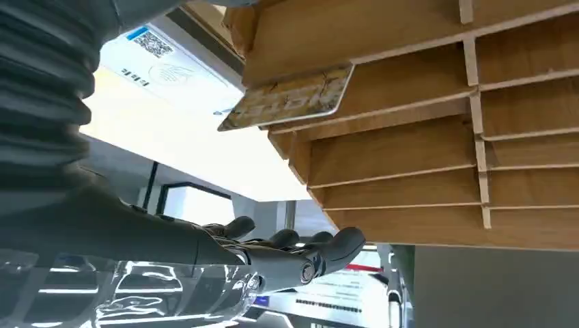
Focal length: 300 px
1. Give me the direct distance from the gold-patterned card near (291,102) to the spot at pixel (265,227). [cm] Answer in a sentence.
The gold-patterned card near (291,102) and the spot at pixel (265,227) are 160.3 cm apart.
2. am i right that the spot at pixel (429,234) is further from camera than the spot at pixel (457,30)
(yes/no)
Yes
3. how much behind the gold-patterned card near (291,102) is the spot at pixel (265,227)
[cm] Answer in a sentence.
The range offset of the spot at pixel (265,227) beyond the gold-patterned card near (291,102) is 155.2 cm.
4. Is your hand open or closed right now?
It looks open
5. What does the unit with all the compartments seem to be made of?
Wood or something wood-like
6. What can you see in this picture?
A dark robotic hand with several fingers reaches in beside a brown shelf unit divided into compartments, with a gold-patterned card sticking out of it and bright white surfaces behind.
